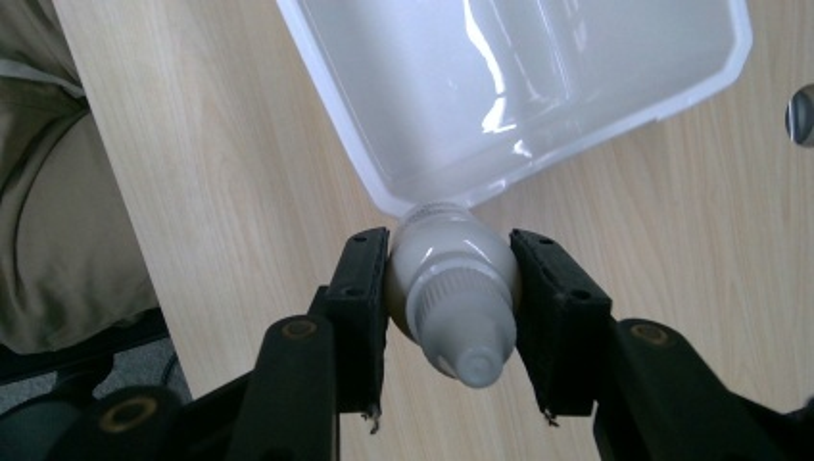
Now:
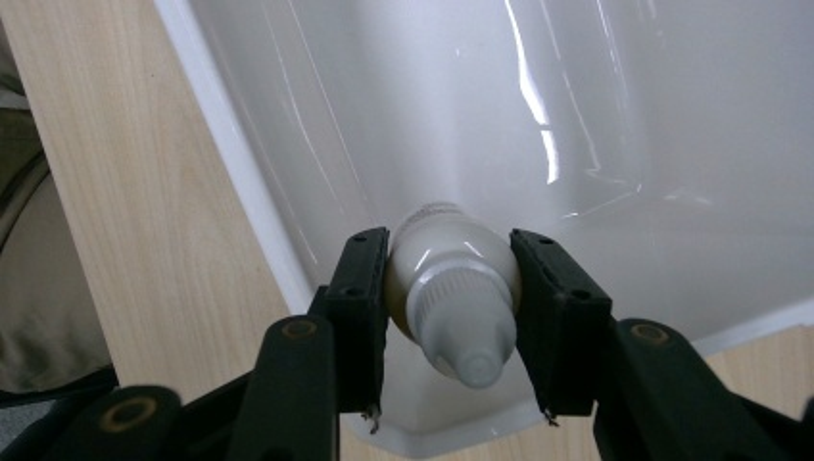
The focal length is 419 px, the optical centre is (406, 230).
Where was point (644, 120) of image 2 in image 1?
[565, 59]
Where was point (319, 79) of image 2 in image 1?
[317, 32]
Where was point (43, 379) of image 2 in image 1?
[59, 336]
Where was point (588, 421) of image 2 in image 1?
hidden
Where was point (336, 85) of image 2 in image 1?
[331, 36]
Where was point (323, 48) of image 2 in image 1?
[319, 8]
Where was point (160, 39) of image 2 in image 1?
out of view
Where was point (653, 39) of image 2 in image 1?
out of view
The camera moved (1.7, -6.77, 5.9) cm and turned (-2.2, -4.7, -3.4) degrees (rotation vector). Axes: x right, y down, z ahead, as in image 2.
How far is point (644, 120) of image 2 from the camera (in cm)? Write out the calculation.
Same point in image 1: (565, 59)
Lens distortion: small
Corrected for the turn = (565, 59) rotated by (2.2, 4.7, 3.4) degrees = (620, 45)
Shift in y = 45 - 120 = -75 px
Pixels from centre = 45 - 230 = -185 px
Depth = (focal length * move down - pixels from centre * move ahead) / shift = (419 * (-6.77) - (-185) * 5.9) / (-75) = (-2836.63 - (-1091.5)) / (-75) = -1745.13 / (-75) = 23.3 cm
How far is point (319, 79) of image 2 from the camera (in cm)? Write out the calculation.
Same point in image 1: (317, 32)
Lens distortion: small
Corrected for the turn = (317, 32) rotated by (2.2, 4.7, 3.4) degrees = (363, 11)
Shift in y = 11 - 79 = -68 px
Pixels from centre = 11 - 230 = -219 px
Depth = (focal length * move down - pixels from centre * move ahead) / shift = (419 * (-6.77) - (-219) * 5.9) / (-68) = (-2836.63 - (-1292.1)) / (-68) = -1544.53 / (-68) = 22.7 cm
